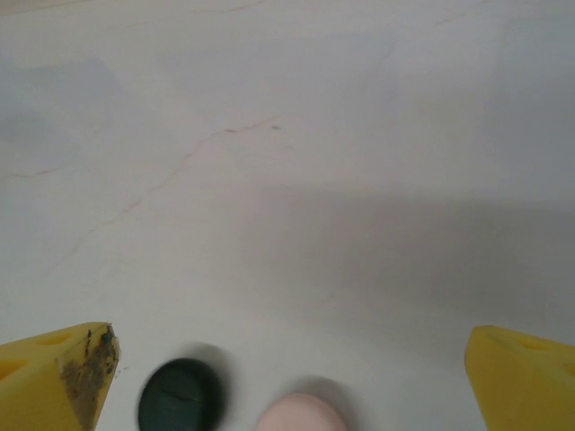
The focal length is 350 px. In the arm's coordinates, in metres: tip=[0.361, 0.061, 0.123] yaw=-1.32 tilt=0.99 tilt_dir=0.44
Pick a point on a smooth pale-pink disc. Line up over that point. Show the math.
Smooth pale-pink disc: pixel (301, 413)
Going straight down, the gripper lands at: (347, 373)
Offset right in the picture: about -0.020 m
Offset up in the picture: about -0.019 m
Picture right, in the arm's axes = (cos(yaw), sin(yaw)) = (cos(-1.32), sin(-1.32)) = (0.248, -0.969)
Picture up, in the arm's axes = (-sin(yaw), cos(yaw)) = (0.969, 0.248)
Move = offset right * picture right + offset up * picture up = -0.020 * (0.248, -0.969) + (-0.019) * (0.969, 0.248) = (-0.023, 0.015) m
Goal = tip + move = (0.361, 0.061) + (-0.023, 0.015) = (0.338, 0.076) m
Length of the move = sqrt((-0.023)^2 + 0.015^2) = 0.027 m
Lined up already (within 0.02 m)? 0.027 >= 0.02, so no
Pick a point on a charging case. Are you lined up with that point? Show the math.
Charging case: pixel (180, 395)
Going straight down, the gripper lands at: (347, 373)
Offset right in the picture: about -0.085 m
Offset up in the picture: about -0.011 m
Picture right, in the arm's axes = (cos(yaw), sin(yaw)) = (cos(-1.32), sin(-1.32)) = (0.248, -0.969)
Picture up, in the arm's axes = (-sin(yaw), cos(yaw)) = (0.969, 0.248)
Move = offset right * picture right + offset up * picture up = -0.085 * (0.248, -0.969) + (-0.011) * (0.969, 0.248) = (-0.032, 0.080) m
Goal = tip + move = (0.361, 0.061) + (-0.032, 0.080) = (0.329, 0.141) m
Length of the move = sqrt((-0.032)^2 + 0.080^2) = 0.086 m
Lined up (within 0.02 m)? 0.086 >= 0.02, so no
